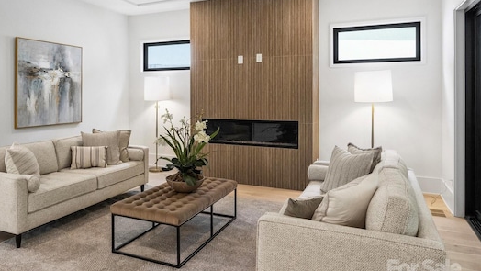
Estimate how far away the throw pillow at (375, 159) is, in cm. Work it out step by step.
Edge pixels: (347, 150), (382, 150)
True span ≈ 29.7 cm
Apparent span = 382 − 347 = 35 px
Focal length ≈ 380 px
Depth = focal length × true span ÷ apparent span = 380 × 29.7 ÷ 35 = 322.5 cm
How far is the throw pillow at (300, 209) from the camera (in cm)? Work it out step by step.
Edge pixels: (283, 213), (323, 196)
True span ≈ 25.5 cm
Apparent span = √((323 − 283)² + (213 − 196)²) = 43 px
Depth = focal length × true span ÷ apparent span = 380 × 25.5 ÷ 43 = 225.3 cm
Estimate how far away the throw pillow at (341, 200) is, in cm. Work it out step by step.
Edge pixels: (312, 219), (377, 174)
True span ≈ 43.3 cm
Apparent span = √((377 − 312)² + (219 − 174)²) = 79 px
Depth = focal length × true span ÷ apparent span = 380 × 43.3 ÷ 79 = 208.3 cm
